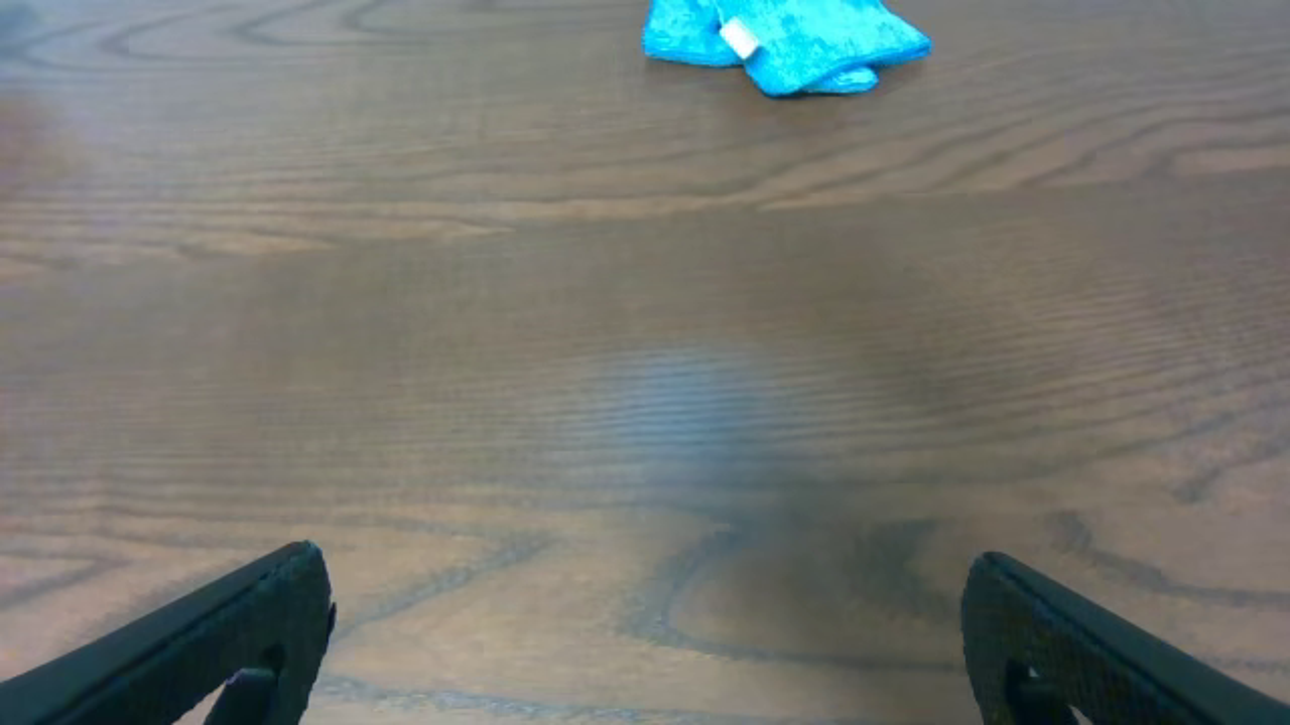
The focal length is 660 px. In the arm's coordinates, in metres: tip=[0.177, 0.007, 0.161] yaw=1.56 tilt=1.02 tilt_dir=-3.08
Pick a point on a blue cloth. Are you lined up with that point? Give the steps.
Blue cloth: pixel (827, 39)
Spot straight below the gripper: (693, 714)
Error right in the image ≈ 0.096 m
Error up in the image ≈ 0.351 m
Image right, in the arm's axes = (cos(yaw), sin(yaw)) = (cos(1.56), sin(1.56)) = (0.011, 1.000)
Image up, in the arm's axes = (-sin(yaw), cos(yaw)) = (-1.000, 0.011)
Move = error right * image right + error up * image up = 0.096 * (0.011, 1.000) + 0.351 * (-1.000, 0.011) = (-0.350, 0.100) m
New position = tip + move = (0.177, 0.007) + (-0.350, 0.100) = (-0.173, 0.107) m
Length of the move = sqrt((-0.350)^2 + 0.100^2) = 0.364 m
Lined up (within 0.02 m)? 0.364 >= 0.02, so no
